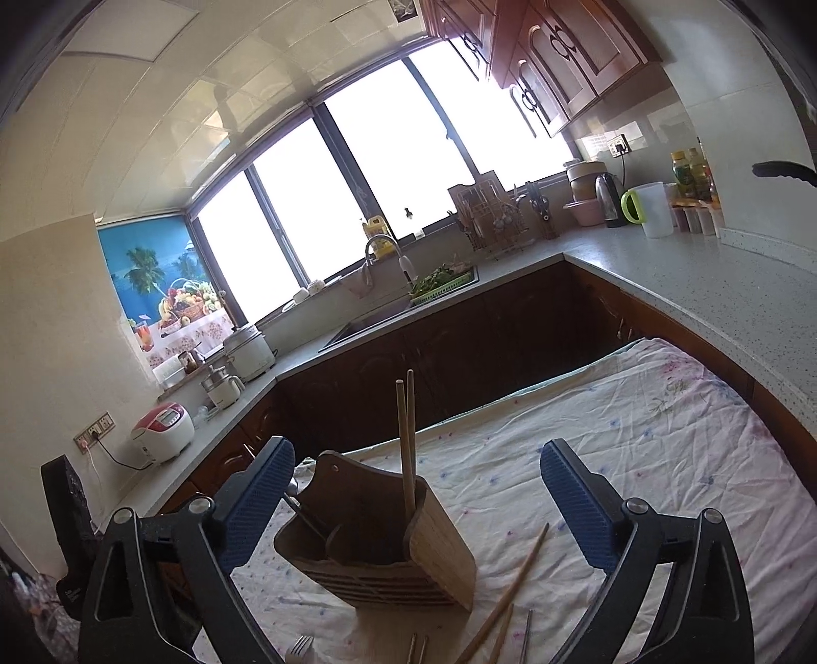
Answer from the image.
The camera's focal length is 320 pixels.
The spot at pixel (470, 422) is 0.000 metres above the tabletop.
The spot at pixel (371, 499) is 0.134 metres above the tabletop.
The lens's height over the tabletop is 0.307 metres.
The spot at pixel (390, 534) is 0.097 metres above the tabletop.
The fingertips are 0.232 metres off the tabletop.
